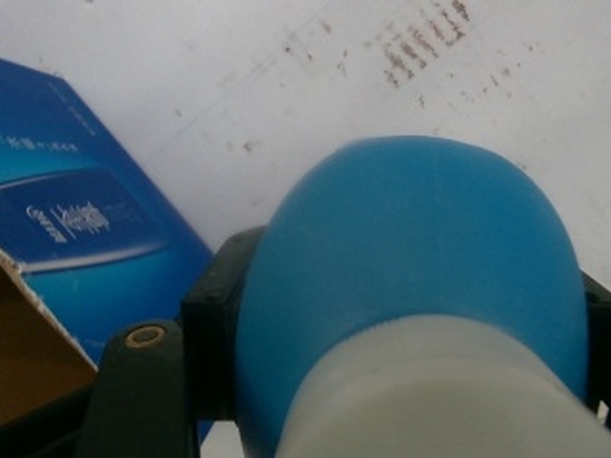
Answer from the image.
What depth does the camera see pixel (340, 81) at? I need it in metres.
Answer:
It's about 0.307 m away.
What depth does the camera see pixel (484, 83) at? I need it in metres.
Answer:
It's about 0.296 m away.
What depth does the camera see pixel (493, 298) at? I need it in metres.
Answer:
It's about 0.065 m away.
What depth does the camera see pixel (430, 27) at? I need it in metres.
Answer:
It's about 0.295 m away.
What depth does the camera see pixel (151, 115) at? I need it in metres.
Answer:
It's about 0.326 m away.
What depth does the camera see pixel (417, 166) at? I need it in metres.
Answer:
It's about 0.076 m away.
